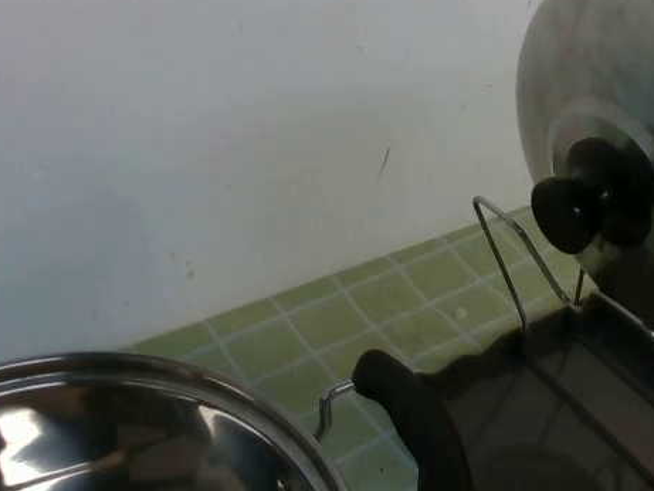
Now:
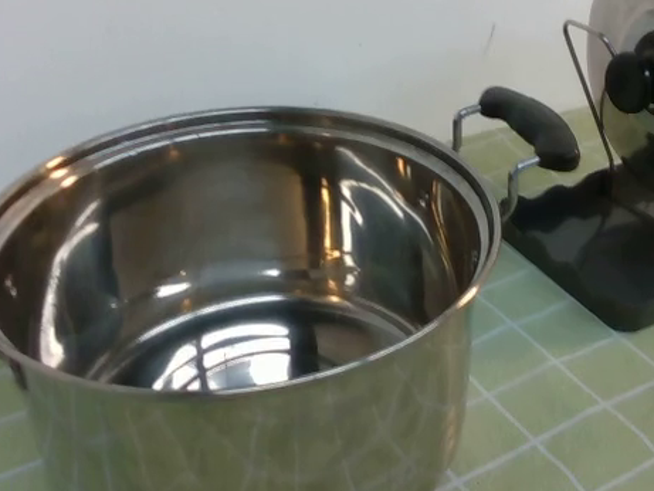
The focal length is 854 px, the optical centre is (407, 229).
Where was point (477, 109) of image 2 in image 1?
[350, 387]
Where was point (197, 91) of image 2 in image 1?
[23, 273]
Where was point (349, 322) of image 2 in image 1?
out of view
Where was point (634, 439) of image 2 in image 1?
out of view
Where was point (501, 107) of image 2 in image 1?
[379, 393]
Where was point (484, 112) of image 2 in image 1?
[359, 391]
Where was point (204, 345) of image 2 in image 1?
out of view
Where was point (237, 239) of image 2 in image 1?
out of view
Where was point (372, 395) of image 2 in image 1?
out of view
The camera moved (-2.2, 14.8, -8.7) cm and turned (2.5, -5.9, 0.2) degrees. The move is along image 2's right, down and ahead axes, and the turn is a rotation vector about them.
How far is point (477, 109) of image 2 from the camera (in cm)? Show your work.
Same point in image 1: (350, 387)
Lens distortion: small
Without the rotation = (350, 387) rotated by (-2.5, 5.9, -0.2) degrees = (439, 426)
Disparity in y = 426 - 109 = 317 px
Pixels from centre = 426 - 229 = 197 px
Depth = (focal length × move down - pixels from centre × move ahead) / disparity = (854 × 14.8 - 197 × (-8.7)) / 317 = (12639.2 - (-1713.9)) / 317 = 14353.1 / 317 = 45.3 cm
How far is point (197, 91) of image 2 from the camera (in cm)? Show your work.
Same point in image 1: (23, 273)
Lens distortion: small
Without the rotation = (23, 273) rotated by (-2.5, 5.9, -0.2) degrees = (124, 309)
Disparity in y = 309 - 91 = 218 px
Pixels from centre = 309 - 229 = 80 px
Depth = (focal length × move down - pixels from centre × move ahead) / disparity = (854 × 14.8 - 80 × (-8.7)) / 218 = (12639.2 - (-696)) / 218 = 13335.2 / 218 = 61.2 cm
